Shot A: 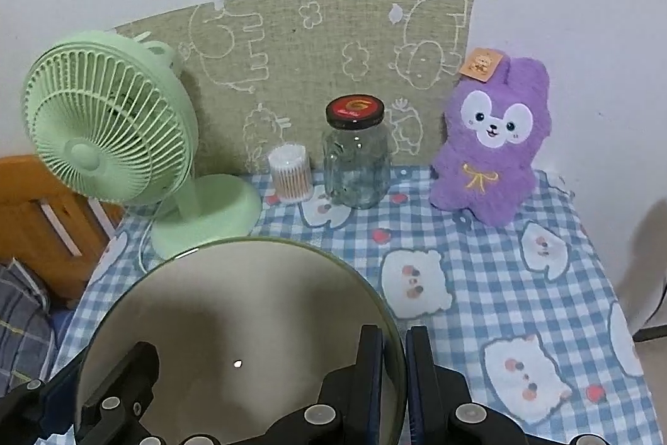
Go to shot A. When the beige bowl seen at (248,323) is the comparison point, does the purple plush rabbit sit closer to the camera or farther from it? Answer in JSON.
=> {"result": "farther"}
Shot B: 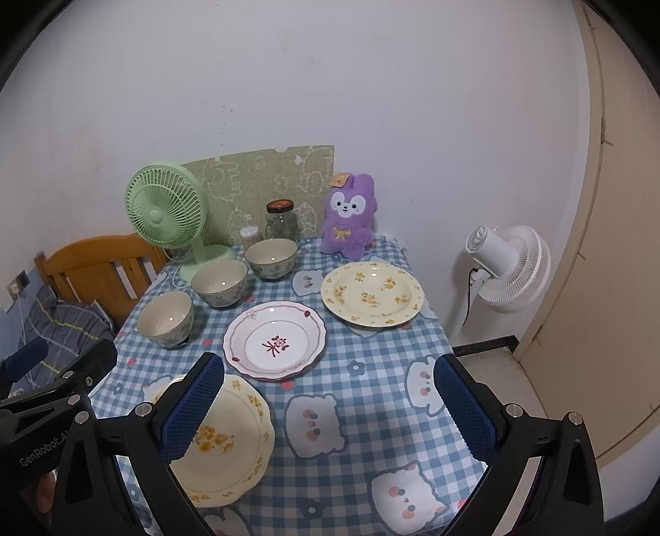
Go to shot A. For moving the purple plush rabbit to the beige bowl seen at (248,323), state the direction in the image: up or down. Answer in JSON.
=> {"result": "down"}
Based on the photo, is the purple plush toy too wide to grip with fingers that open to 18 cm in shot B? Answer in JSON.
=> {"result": false}
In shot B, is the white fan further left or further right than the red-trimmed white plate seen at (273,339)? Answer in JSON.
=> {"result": "right"}
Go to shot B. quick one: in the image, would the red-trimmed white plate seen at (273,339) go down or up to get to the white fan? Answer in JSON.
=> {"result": "up"}
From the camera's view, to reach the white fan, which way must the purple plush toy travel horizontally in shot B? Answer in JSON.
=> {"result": "right"}
